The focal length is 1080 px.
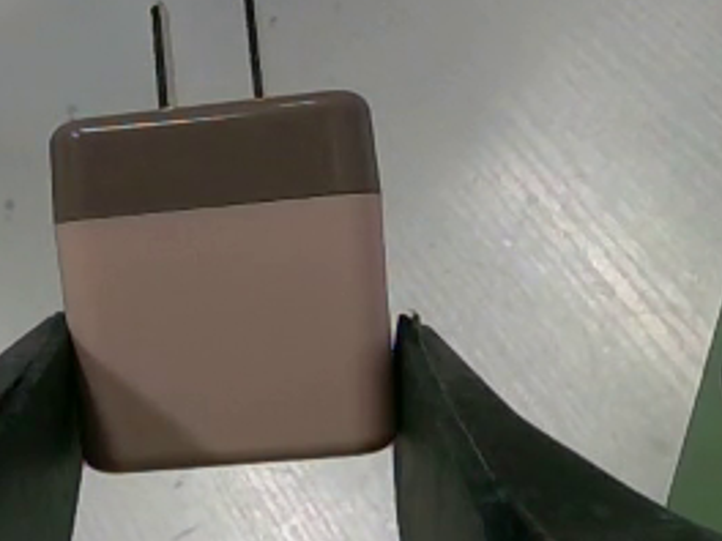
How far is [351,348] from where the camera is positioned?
5.14 inches

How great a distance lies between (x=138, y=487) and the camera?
337 millimetres

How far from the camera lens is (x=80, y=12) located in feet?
1.347

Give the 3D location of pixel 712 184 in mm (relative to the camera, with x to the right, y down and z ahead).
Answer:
(100, -25, 315)

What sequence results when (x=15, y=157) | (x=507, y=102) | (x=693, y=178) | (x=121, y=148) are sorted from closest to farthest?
(x=121, y=148) < (x=693, y=178) < (x=507, y=102) < (x=15, y=157)

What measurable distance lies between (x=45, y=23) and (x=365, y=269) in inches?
12.78

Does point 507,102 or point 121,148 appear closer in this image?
point 121,148

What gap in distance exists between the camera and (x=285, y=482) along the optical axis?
324 mm

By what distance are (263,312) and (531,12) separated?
0.811ft

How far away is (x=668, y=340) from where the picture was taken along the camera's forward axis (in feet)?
1.000

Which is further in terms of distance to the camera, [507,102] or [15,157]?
[15,157]

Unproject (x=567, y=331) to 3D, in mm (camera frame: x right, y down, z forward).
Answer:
(58, 17, 314)

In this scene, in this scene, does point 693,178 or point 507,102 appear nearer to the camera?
point 693,178

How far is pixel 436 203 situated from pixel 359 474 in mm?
86

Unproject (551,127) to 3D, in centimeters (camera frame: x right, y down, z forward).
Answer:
(5.8, -4.5, 33.6)

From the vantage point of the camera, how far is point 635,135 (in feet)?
1.073

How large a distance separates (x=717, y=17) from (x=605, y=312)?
0.324ft

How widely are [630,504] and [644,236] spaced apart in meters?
0.238

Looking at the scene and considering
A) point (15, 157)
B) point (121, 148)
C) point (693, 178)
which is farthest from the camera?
point (15, 157)

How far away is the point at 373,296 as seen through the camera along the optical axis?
0.132m

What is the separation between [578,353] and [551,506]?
22.9cm

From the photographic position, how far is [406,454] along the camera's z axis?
0.129 metres

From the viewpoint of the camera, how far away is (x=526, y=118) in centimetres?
33.9
